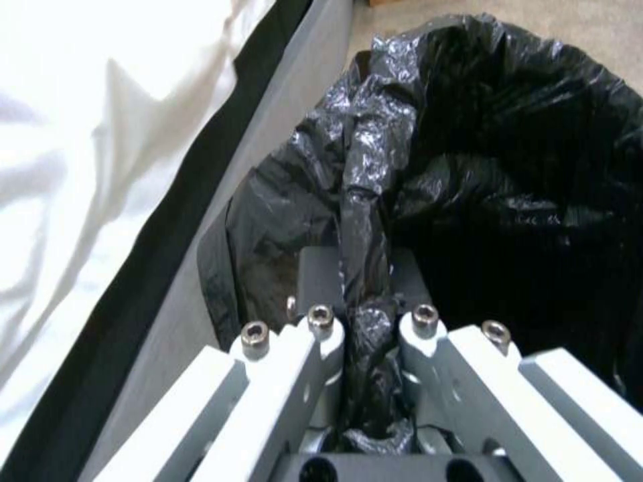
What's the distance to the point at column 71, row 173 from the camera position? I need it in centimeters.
25.2 centimeters

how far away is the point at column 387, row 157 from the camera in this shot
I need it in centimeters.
11.2 centimeters

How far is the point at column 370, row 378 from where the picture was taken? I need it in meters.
0.092 meters

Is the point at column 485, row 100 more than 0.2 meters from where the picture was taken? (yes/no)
no

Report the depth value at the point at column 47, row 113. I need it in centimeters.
23.2 centimeters

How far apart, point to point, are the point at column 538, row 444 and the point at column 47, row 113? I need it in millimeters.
308 millimeters

